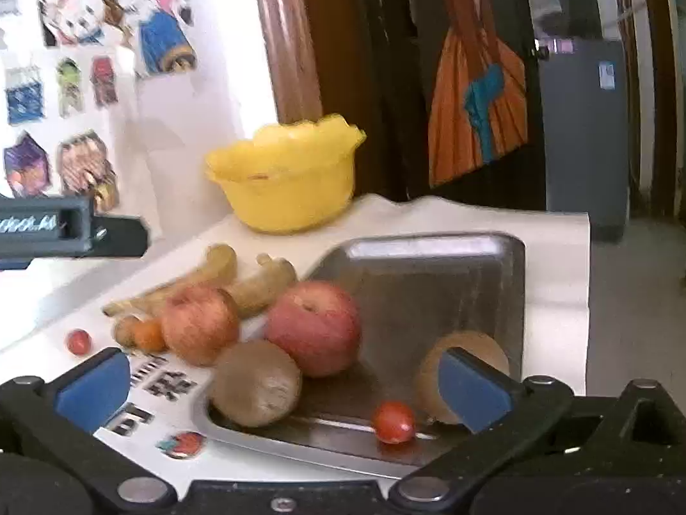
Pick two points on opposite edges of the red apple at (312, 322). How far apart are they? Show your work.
Real size ≈ 6.9 cm
Edge pixels: (282, 294), (355, 361)
Size in the image = sqrt((355 - 282)^2 + (361 - 294)^2) = 99 px
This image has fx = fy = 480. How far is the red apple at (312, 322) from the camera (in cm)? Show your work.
Distance from the camera = focal length * real size / size in the image = 480 * 6.9 / 99 = 33.5 cm
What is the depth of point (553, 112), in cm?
159.2
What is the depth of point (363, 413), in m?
0.285
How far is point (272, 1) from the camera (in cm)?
65.7
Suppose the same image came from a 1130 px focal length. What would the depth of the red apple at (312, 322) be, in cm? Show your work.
Distance from the camera = focal length * real size / size in the image = 1130 * 6.9 / 99 = 78.8 cm
